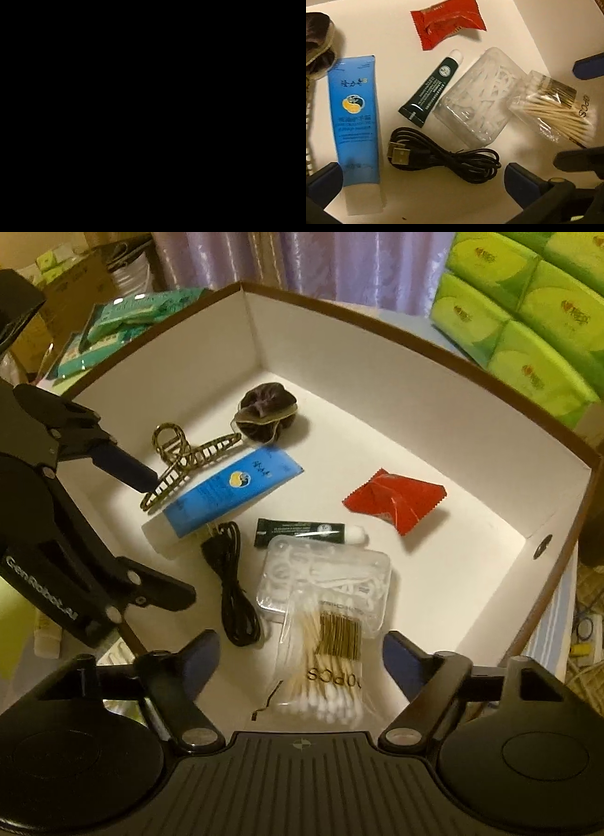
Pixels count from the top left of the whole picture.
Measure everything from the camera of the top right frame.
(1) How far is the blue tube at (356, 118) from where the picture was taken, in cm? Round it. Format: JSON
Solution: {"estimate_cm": 20}
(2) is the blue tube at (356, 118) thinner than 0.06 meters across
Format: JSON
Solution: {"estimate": true}
